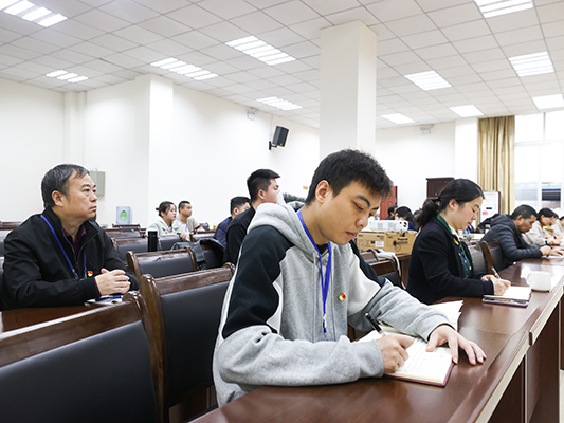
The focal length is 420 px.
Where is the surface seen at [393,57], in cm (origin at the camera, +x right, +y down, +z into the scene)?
(169, -234, 641)

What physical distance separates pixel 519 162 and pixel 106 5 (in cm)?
971

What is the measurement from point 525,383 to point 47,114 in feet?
30.7

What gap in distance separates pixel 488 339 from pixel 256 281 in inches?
27.6

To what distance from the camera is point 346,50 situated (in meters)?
5.37

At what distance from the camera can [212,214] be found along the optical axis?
901 centimetres

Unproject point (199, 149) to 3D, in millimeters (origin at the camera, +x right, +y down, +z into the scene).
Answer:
(-1673, -1257, 8677)

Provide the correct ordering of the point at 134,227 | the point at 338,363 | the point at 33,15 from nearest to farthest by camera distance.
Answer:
1. the point at 338,363
2. the point at 33,15
3. the point at 134,227

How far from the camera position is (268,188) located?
3.03 meters

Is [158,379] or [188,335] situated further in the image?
[188,335]

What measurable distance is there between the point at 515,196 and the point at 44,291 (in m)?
11.1

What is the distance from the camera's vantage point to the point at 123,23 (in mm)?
5601

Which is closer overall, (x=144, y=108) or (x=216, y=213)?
(x=144, y=108)

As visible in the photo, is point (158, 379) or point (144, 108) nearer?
point (158, 379)

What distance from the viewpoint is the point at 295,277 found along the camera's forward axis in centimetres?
108

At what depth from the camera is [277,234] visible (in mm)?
1075

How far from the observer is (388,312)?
125 cm

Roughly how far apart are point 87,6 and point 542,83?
289 inches

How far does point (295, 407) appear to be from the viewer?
77cm

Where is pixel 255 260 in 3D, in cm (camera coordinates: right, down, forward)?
(-6, 11, 98)

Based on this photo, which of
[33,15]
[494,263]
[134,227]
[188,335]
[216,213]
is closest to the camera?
[188,335]

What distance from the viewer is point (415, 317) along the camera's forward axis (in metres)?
1.18

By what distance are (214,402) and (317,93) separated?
24.9ft
